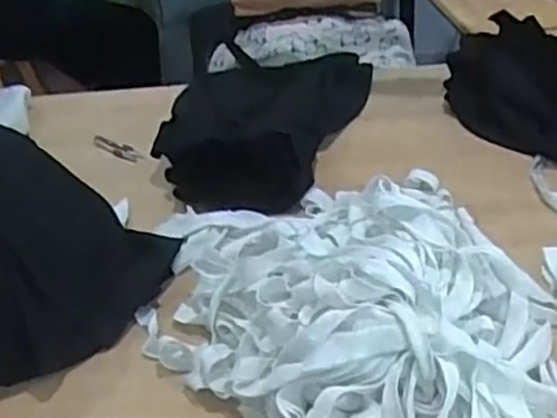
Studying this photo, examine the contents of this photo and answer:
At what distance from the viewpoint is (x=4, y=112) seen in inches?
44.14

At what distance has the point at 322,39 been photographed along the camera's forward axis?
128.4cm

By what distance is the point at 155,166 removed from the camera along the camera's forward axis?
3.397 ft

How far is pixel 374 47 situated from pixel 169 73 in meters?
1.351

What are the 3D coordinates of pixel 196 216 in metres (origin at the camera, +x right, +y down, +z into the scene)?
(-0.098, 0.009, 0.886)

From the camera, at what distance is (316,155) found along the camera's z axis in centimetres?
102.0

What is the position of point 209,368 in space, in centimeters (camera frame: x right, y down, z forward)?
(-6.2, 14.3, 66.4)

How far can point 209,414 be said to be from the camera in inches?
26.15

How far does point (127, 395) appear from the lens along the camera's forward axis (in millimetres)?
695

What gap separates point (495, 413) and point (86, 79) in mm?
1641

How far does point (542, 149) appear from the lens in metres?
0.955

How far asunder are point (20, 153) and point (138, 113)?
1.203ft

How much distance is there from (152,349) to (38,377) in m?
0.112

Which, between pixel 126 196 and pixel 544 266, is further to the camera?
pixel 126 196

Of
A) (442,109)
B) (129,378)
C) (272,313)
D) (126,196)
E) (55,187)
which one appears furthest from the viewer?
(442,109)

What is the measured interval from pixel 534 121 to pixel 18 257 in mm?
660

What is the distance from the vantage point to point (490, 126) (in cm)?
101.4

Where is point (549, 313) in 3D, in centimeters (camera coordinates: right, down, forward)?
(26.1, 10.1, 71.4)

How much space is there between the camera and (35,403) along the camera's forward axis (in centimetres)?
69.2

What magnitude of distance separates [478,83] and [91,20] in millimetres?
1191

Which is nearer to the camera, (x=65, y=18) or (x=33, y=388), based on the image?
(x=33, y=388)

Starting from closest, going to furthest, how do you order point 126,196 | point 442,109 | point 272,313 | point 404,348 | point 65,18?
point 404,348 → point 272,313 → point 126,196 → point 442,109 → point 65,18

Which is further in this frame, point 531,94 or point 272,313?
point 531,94
